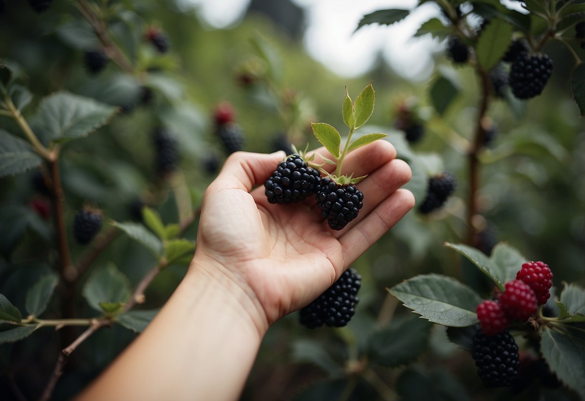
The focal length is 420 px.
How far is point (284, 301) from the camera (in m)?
0.202
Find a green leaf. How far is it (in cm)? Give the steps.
Location: (439, 300)
Opposite edges: (394, 286), (475, 310)
Span in pixels = √((475 - 394)² + (310 - 286)²) = 84 px
Physical span ≈ 4.2 cm
Distance = focal length · physical span / span in pixels = 420 · 4.2 / 84 = 21.0 cm
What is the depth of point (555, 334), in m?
0.193
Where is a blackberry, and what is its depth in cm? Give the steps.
Location: (496, 358)
Opposite edges: (481, 330), (503, 386)
Span in pixels = √((503 - 481)² + (386 - 330)²) = 60 px
Physical span ≈ 2.7 cm
Distance = focal length · physical span / span in pixels = 420 · 2.7 / 60 = 18.9 cm
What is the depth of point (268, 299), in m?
0.201
